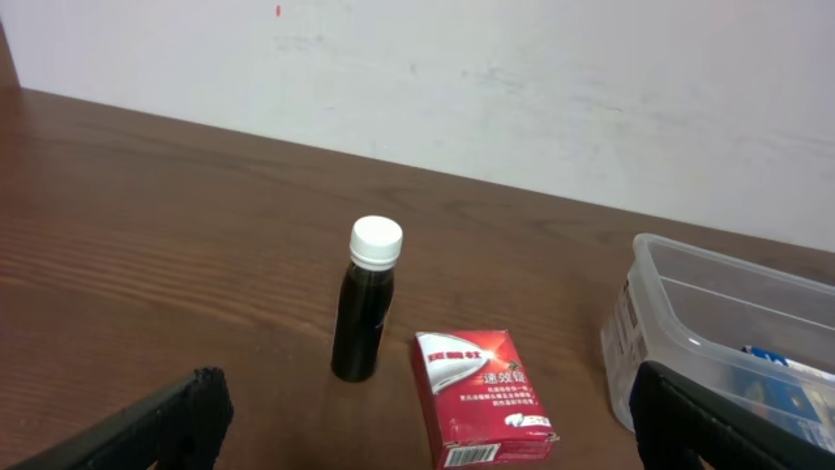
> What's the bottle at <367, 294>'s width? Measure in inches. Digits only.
1.2
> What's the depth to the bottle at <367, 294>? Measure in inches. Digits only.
9.9
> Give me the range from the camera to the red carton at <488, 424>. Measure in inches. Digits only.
9.6
